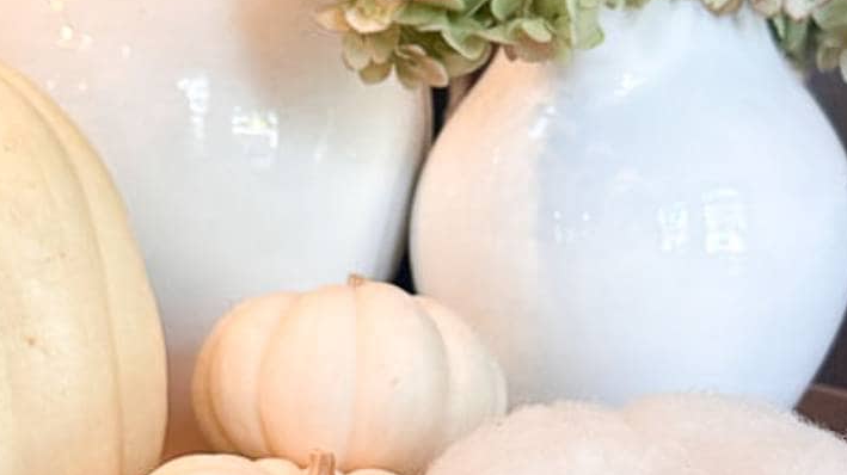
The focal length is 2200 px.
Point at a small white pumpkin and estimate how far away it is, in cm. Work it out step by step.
Location: (344, 378)
Endpoints: (194, 376), (505, 378)
Span in the image = sqrt((505 - 194)^2 + (378 - 376)^2) = 311 px
Physical span: about 8.5 cm
Distance from the camera = focal length * physical span / span in the image = 2200 * 8.5 / 311 = 60.1 cm
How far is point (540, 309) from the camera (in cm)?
65.8
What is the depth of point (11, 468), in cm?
56.7
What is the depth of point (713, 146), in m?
0.650
